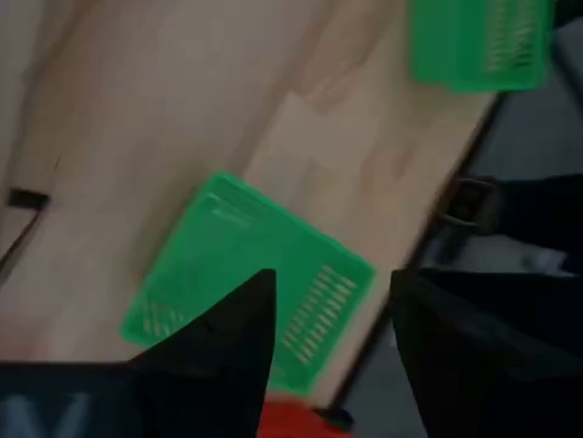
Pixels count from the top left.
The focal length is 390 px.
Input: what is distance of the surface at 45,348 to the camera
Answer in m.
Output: around 0.267 meters
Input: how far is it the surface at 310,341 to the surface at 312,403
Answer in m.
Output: around 0.106 meters
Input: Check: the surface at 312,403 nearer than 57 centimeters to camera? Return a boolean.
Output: true
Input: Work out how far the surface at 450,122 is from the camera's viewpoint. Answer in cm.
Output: around 38.4 centimeters
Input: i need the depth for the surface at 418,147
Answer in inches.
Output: around 14.7 inches
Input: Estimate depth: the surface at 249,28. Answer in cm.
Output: around 27.7 centimeters
